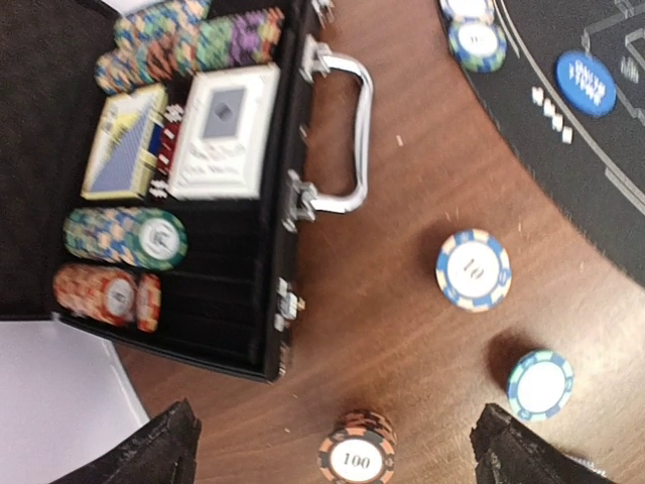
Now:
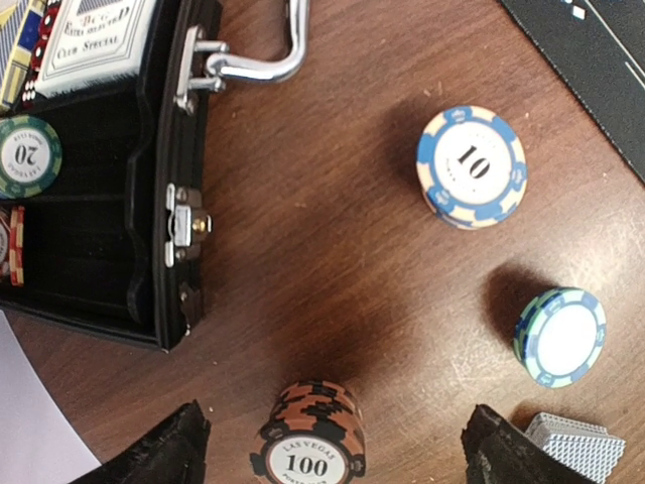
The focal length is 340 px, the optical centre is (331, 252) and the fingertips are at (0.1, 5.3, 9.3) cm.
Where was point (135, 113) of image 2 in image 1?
[251, 223]
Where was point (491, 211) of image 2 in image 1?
[484, 301]
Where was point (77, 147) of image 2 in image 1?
[199, 237]
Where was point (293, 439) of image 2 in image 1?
[349, 441]
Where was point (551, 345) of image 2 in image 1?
[529, 390]
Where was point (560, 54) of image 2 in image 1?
[549, 174]
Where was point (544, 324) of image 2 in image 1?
[522, 375]
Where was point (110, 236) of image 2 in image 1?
[225, 304]
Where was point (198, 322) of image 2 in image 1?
[288, 367]
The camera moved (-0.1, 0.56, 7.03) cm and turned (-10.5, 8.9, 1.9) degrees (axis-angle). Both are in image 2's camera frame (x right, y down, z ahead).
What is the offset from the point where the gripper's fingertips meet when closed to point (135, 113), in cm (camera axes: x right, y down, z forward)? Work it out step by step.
In image 1: (251, 223)
Lens distortion: too large to triangulate
Depth by eye ≈ 12.2 cm
Right of the camera ≈ -8.5 cm
Down from the camera ≈ -6.0 cm
Offset = (right, down, depth) - fingertips = (-8.5, -6.0, 12.2) - (0.1, 5.3, 9.3) = (-8.6, -11.3, 2.9) cm
Between the fingers? no
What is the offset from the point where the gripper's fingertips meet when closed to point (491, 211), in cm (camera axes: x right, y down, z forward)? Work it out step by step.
In image 1: (484, 301)
Lens distortion: large, but it has little effect on this depth
Without the rotation = (484, 301) rotated by (10.5, -8.9, -1.9) degrees = (424, 233)
Shift in x = 424 - 491 = -67 px
Pixels from centre = 424 - 331 = 93 px
Depth = (focal length · move right - pixels from centre · move ahead) / shift = (340 · (-0.1) - 93 · 7.03) / (-67) = (-34 - 653.79) / (-67) = -687.79 / (-67) = 10.3 cm
Right of the camera ≈ 5.2 cm
Down from the camera ≈ -1.3 cm
Offset = (right, down, depth) - fingertips = (5.2, -1.3, 10.3) - (0.1, 5.3, 9.3) = (5.1, -6.6, 1.0) cm
Between the fingers? no
